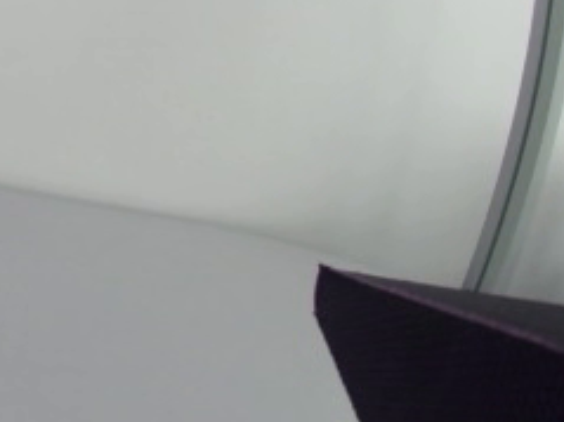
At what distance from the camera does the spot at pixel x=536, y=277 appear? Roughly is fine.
~44 inches
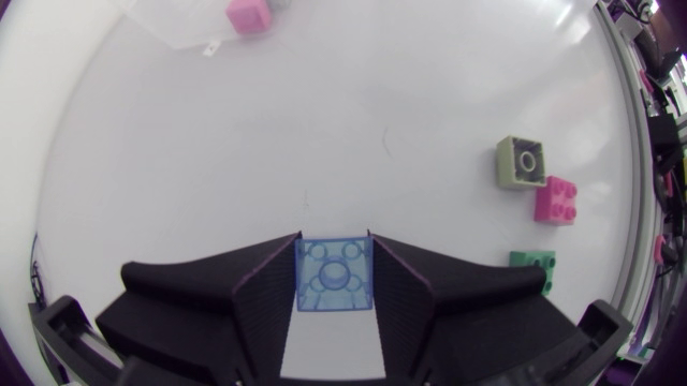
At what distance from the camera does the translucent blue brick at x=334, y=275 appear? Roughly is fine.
~4 inches
